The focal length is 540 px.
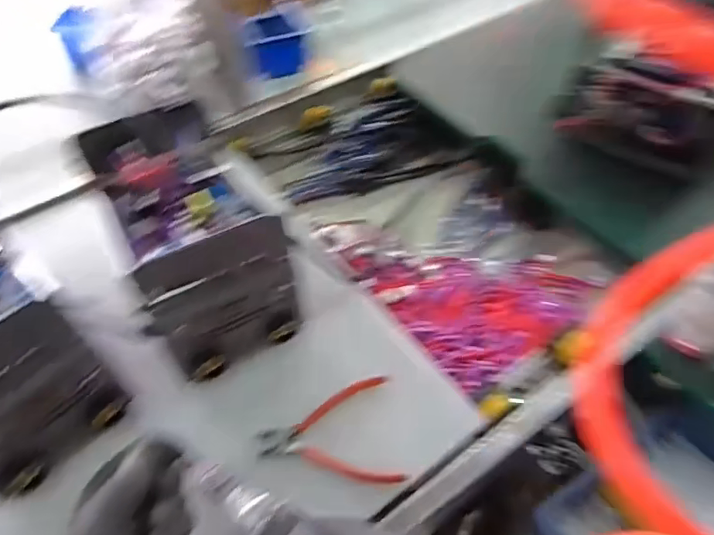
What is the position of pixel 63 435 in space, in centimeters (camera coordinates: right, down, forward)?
(-27.5, 15.8, 50.9)

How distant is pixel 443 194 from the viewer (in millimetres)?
868

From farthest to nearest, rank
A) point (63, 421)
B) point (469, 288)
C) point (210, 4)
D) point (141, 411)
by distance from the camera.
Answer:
point (210, 4) > point (469, 288) > point (141, 411) > point (63, 421)

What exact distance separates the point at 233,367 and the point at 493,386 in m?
0.294

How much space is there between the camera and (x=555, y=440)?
56.0 cm

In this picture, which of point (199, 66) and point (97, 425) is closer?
point (97, 425)

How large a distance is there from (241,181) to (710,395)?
0.560 meters

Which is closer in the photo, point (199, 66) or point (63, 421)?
point (63, 421)

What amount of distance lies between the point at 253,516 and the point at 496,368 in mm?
369

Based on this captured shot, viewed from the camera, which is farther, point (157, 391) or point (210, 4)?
point (210, 4)

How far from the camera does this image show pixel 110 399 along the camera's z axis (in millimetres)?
539

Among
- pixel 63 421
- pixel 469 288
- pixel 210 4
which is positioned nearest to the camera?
pixel 63 421

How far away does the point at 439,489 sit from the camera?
1.687 feet

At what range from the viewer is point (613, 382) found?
59.0cm

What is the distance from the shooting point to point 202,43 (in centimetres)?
82.4

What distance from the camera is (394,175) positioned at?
90.3cm

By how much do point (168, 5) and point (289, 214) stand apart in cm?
34.2

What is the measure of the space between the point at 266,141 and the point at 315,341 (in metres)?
0.417

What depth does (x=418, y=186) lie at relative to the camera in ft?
2.910

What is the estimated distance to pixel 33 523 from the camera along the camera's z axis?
514 mm

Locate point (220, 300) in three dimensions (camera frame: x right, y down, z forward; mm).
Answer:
(-132, 32, 527)

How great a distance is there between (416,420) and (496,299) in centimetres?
22.0

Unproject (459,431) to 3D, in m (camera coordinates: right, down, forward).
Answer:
(0.106, 0.169, 0.560)
